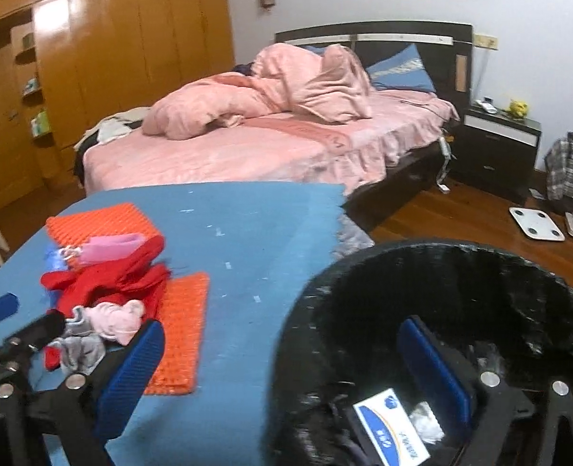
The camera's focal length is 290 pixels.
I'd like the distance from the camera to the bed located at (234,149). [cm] 84.9
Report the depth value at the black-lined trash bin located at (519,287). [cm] 26.1
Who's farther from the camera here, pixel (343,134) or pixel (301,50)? pixel (301,50)
